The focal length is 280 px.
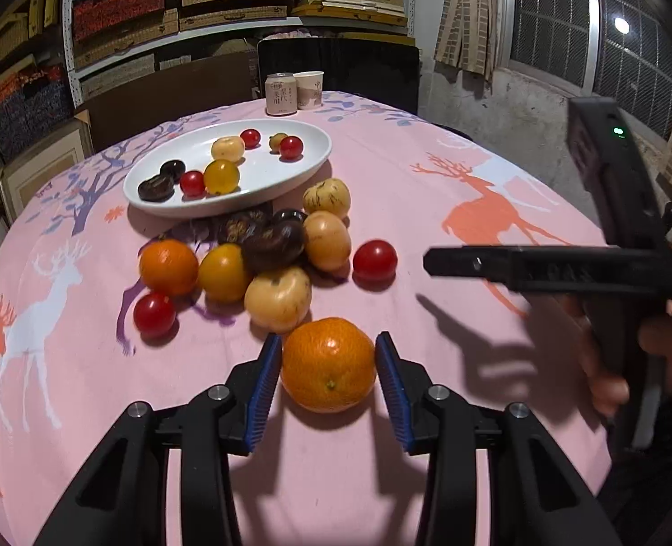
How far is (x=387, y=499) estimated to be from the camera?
0.099 m

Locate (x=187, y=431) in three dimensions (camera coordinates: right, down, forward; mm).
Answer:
(-39, 42, 57)

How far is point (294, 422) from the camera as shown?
0.128 metres

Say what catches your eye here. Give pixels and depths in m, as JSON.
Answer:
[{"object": "mandarin", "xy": [328, 372], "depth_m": 0.113}, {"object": "plate", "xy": [174, 207], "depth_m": 0.199}]

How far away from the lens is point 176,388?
0.133 metres

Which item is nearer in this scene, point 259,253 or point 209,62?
point 259,253

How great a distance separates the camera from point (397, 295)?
0.624 feet

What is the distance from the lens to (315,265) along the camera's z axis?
7.42 inches

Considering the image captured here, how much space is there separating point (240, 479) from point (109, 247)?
0.826ft

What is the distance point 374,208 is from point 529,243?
0.171 meters

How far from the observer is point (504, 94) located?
104.7 centimetres

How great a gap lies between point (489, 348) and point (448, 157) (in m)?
0.304

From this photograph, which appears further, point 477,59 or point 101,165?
point 477,59

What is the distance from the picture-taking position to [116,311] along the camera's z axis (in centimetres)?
16.5

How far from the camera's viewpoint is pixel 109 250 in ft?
0.693

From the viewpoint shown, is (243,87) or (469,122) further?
(469,122)

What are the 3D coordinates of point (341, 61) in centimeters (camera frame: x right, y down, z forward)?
(3.9, -109.8, 113.5)

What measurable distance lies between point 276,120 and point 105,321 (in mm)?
352
